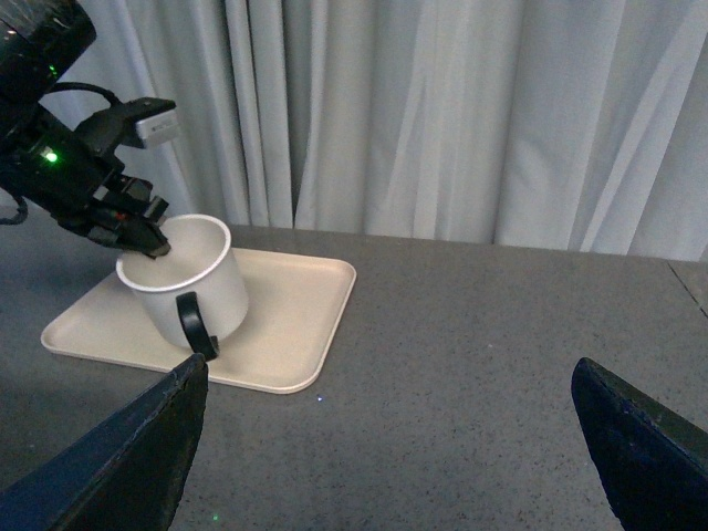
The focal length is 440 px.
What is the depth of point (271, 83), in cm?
55.4
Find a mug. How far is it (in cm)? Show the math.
Position in the image: (190, 290)
Endpoints: (151, 317), (234, 256)
Size in the image = sqrt((234 - 151)^2 + (317 - 256)^2) = 103 px
Physical size: about 9.0 cm
Depth = focal length * physical size / size in the image = 440 * 9.0 / 103 = 38.4 cm
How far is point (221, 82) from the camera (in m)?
0.568
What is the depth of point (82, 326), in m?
0.483
